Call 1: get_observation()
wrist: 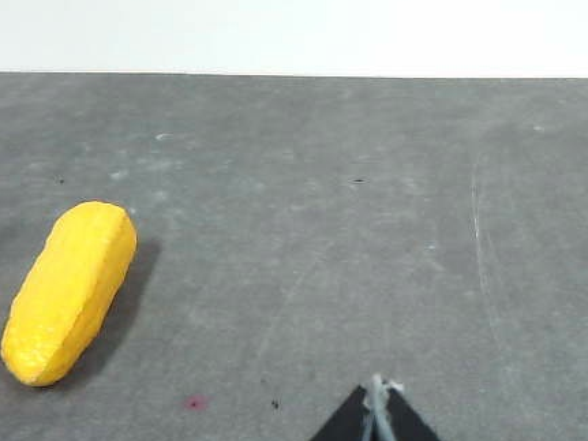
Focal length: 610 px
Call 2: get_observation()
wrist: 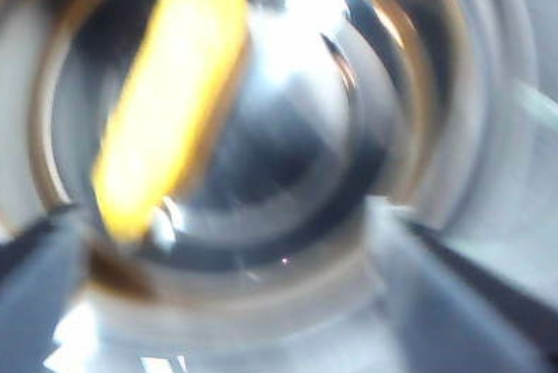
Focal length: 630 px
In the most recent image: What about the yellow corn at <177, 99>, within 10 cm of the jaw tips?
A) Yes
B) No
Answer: B
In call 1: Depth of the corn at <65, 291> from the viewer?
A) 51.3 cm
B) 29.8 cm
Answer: B
